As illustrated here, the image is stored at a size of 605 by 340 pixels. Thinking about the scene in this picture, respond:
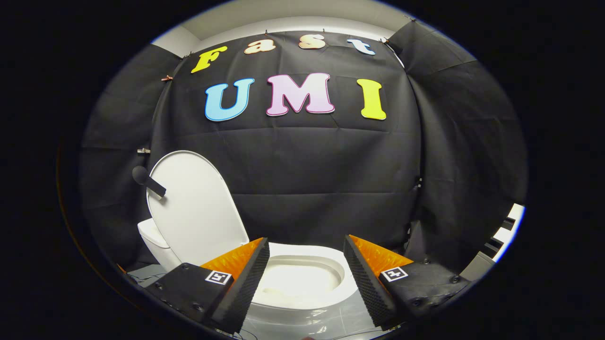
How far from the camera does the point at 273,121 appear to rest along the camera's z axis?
0.75m

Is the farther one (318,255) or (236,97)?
(236,97)

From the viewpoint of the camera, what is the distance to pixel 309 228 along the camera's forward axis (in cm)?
80.8

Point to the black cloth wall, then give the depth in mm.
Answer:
[321,179], 786 mm

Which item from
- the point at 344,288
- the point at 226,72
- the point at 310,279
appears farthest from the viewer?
the point at 226,72

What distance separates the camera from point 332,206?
0.80 metres

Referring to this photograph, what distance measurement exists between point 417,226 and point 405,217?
0.378ft

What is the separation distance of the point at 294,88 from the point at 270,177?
579mm

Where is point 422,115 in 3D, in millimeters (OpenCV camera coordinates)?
(739, -441, 706)

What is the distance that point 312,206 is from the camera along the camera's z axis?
79.7 cm

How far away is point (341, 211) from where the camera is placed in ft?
2.64

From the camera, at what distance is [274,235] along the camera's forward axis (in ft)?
2.63

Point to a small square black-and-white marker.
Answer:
(218, 277)

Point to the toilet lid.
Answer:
(194, 207)

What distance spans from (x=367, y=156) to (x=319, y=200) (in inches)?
14.72

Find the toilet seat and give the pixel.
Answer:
(303, 302)

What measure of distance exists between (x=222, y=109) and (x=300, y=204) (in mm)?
774

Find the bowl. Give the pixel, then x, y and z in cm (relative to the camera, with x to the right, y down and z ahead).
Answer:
[293, 278], at (-5.1, 44.9, 46.9)

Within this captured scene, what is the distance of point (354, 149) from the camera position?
0.78m

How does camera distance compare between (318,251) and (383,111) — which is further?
(383,111)

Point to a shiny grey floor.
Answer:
(331, 326)

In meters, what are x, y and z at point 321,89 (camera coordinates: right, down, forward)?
(0.083, -0.552, 0.730)

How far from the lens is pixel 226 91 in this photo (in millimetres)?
720
